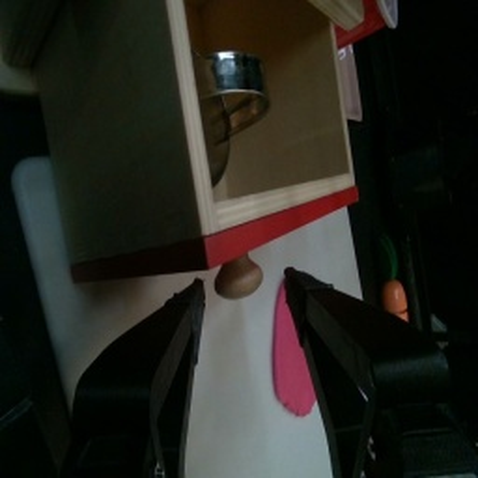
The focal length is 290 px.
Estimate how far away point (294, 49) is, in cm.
15.8
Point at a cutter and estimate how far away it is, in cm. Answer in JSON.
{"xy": [234, 75], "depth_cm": 12.4}
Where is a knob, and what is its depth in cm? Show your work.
Pixel: (238, 279)
Edge pixels: (214, 290), (259, 267)
Size in the image = sqrt((259 - 214)^2 + (290 - 267)^2) = 51 px
Physical size: about 2.1 cm
Distance = focal length * physical size / size in the image = 290 * 2.1 / 51 = 11.9 cm
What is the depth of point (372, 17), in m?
0.202
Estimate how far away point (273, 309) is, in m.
0.235
